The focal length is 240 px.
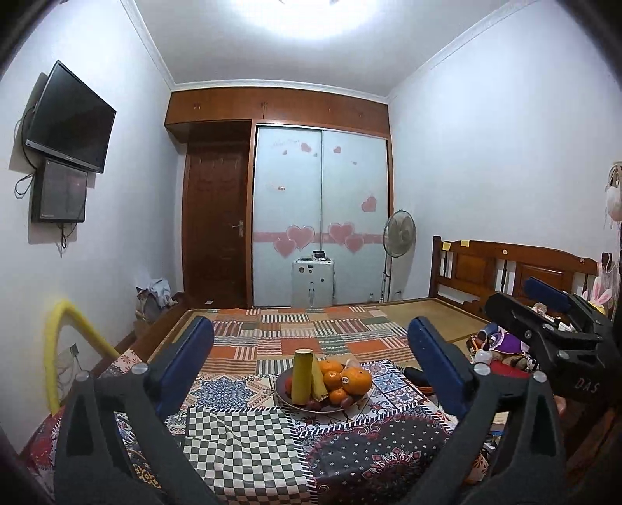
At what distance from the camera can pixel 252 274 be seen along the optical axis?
2.359m

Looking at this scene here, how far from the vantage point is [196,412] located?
0.344 m

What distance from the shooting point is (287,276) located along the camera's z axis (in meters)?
2.422

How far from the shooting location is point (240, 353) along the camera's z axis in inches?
37.72

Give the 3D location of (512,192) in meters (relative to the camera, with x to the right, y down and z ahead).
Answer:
(1.220, -0.359, 1.040)

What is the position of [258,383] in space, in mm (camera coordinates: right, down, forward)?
(-125, 310, 490)

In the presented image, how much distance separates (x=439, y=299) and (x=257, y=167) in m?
2.105

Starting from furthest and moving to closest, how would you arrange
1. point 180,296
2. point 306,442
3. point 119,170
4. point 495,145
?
point 180,296
point 119,170
point 495,145
point 306,442

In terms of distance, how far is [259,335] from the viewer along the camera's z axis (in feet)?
3.800

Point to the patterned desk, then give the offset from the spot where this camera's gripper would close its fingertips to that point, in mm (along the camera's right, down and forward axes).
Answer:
(241, 447), offset (-114, 285, 147)

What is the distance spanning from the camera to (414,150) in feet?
6.817

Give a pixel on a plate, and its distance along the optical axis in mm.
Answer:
(282, 392), 432 mm

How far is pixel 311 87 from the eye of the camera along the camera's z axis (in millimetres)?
2243

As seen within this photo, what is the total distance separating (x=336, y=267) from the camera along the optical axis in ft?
8.193

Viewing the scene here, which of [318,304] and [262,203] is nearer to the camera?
[318,304]

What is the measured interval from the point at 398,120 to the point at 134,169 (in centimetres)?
272.3

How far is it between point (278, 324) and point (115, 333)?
127.0 centimetres

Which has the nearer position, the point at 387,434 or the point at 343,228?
the point at 387,434

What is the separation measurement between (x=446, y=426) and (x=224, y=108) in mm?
2845
